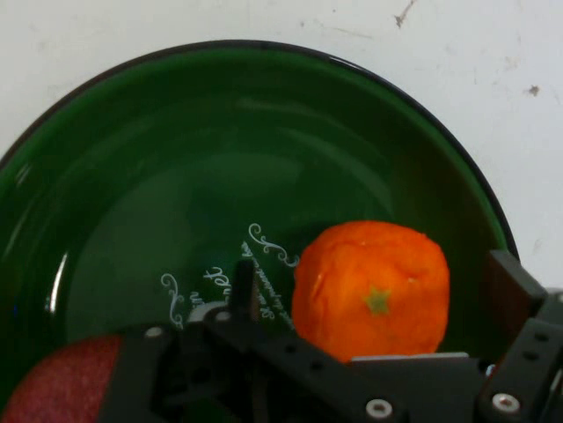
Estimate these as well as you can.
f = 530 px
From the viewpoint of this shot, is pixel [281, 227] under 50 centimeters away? yes
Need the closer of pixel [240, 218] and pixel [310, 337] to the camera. pixel [310, 337]
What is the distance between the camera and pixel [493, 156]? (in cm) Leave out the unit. 24.9
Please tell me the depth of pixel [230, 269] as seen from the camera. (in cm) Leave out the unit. 23.5
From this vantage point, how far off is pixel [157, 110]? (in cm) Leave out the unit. 23.0
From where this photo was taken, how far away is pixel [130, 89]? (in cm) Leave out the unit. 22.0
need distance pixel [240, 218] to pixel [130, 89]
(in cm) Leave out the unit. 7.1
